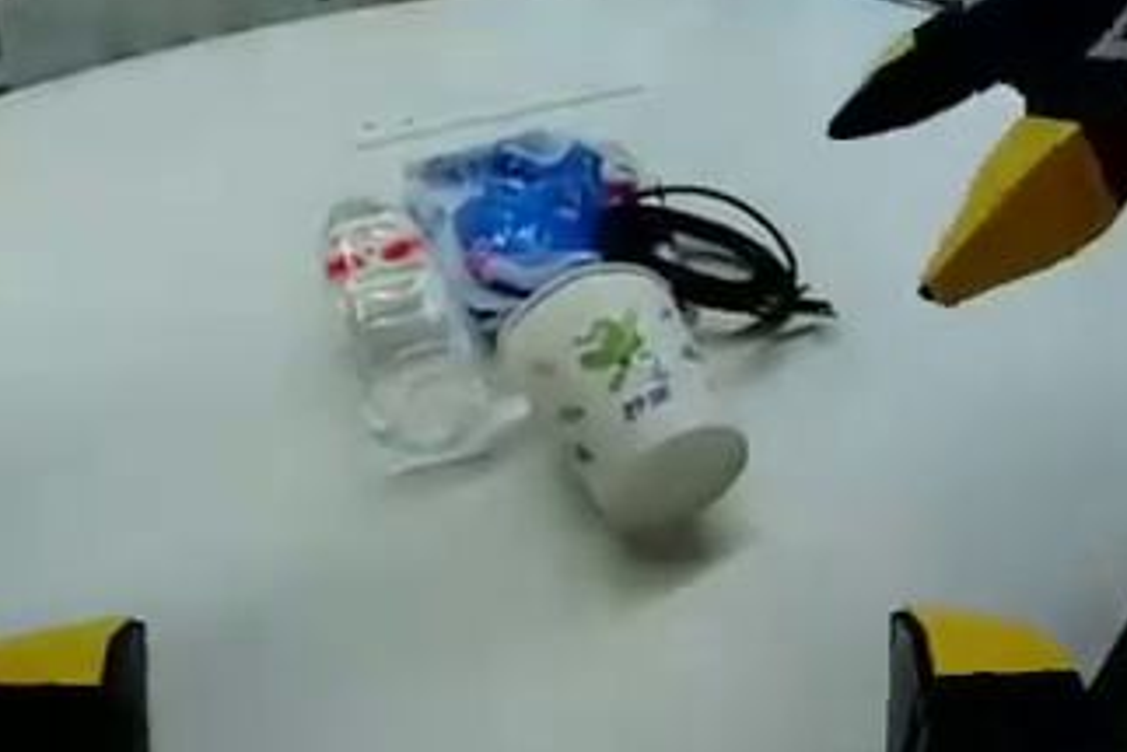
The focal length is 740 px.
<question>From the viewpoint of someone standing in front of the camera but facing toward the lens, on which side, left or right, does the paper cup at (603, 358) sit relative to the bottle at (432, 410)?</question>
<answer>left</answer>
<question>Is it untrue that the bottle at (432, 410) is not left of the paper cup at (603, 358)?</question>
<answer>yes</answer>
